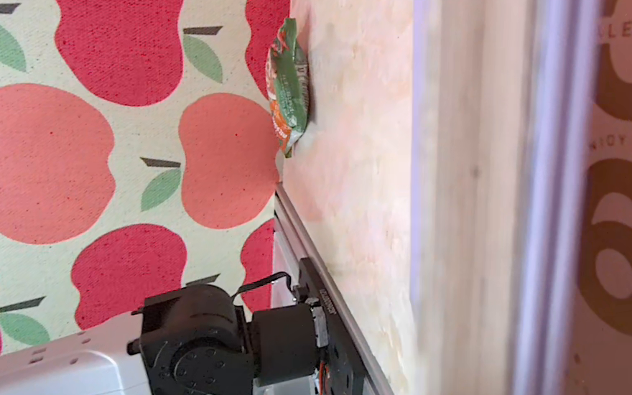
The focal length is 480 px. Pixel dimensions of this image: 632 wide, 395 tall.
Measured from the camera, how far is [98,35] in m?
0.669

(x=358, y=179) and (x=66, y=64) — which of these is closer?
(x=358, y=179)

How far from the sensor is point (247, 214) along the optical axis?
2.551 feet

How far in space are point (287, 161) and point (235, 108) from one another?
11.4cm

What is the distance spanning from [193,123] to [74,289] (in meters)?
0.254

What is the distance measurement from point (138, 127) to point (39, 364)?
1.173 ft

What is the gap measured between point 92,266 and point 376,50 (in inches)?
21.65

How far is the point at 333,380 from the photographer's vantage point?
1.379 ft

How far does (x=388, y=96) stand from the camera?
32.8 centimetres

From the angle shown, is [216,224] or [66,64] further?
[216,224]

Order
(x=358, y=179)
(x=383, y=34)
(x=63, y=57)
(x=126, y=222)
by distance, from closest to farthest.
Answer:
(x=383, y=34)
(x=358, y=179)
(x=63, y=57)
(x=126, y=222)

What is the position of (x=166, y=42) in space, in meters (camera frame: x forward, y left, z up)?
(0.685, 0.177, 0.187)

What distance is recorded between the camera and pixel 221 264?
0.794 meters

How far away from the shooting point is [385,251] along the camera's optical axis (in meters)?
0.341

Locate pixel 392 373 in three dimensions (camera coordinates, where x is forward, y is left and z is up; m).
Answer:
(0.333, -0.054, -0.111)

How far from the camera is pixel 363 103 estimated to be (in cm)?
37.5

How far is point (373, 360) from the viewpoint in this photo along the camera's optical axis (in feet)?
1.222

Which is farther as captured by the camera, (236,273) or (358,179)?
(236,273)

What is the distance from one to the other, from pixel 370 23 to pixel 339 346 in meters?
0.241

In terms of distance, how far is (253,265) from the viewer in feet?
2.641

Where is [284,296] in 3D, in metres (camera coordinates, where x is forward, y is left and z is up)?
(0.705, 0.032, -0.125)

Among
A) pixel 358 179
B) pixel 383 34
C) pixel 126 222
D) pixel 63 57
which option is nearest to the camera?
pixel 383 34

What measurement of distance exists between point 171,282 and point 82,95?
0.262m
